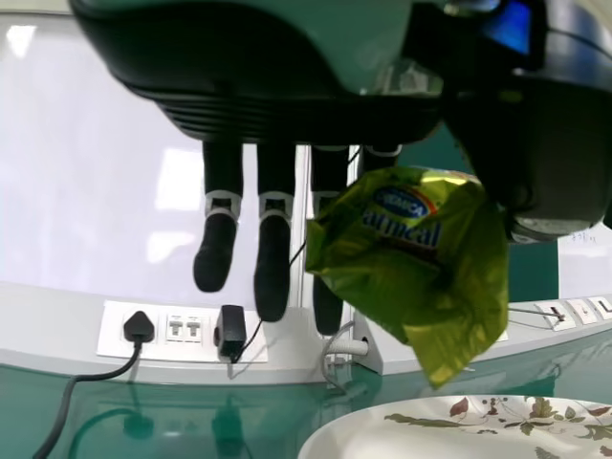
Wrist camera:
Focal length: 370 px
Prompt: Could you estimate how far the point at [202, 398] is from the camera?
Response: roughly 37.0 centimeters

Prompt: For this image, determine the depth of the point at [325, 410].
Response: roughly 35.8 centimeters

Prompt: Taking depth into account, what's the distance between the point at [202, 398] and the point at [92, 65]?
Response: roughly 53.7 centimeters

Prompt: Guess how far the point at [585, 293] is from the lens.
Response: roughly 93.2 centimeters

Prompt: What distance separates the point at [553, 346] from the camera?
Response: roughly 66.7 centimeters

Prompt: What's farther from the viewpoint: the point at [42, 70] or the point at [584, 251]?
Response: the point at [584, 251]

